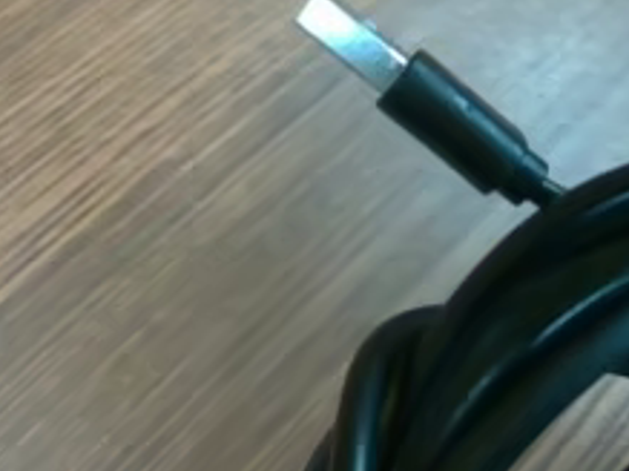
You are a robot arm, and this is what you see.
Q: Need depth of the point at 190,67 from the camera.
(a) 178 mm
(b) 111 mm
(c) 69 mm
(d) 286 mm
A: (d)
Q: Work out how far the point at 142,213 is from the camera's viewpoint.
(a) 272 mm
(b) 2022 mm
(c) 1035 mm
(d) 530 mm
A: (a)
Q: Which of the point at 558,297 or the point at 225,53 is the shorter distance from the camera?
(a) the point at 225,53
(b) the point at 558,297
A: (b)
Q: distance camera the point at 130,323
(a) 263 mm
(b) 169 mm
A: (a)
Q: Give me the depth of the point at 412,245.
(a) 179 mm
(b) 293 mm
(c) 109 mm
A: (b)
